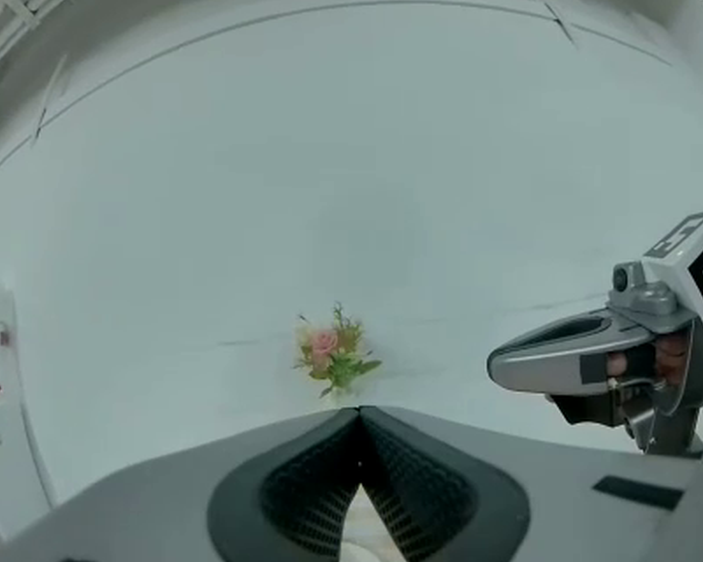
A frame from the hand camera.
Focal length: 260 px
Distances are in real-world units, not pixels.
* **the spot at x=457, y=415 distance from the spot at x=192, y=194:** 860 millimetres.
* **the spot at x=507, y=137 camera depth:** 606 millimetres.
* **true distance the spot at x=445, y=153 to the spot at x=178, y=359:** 848 millimetres.
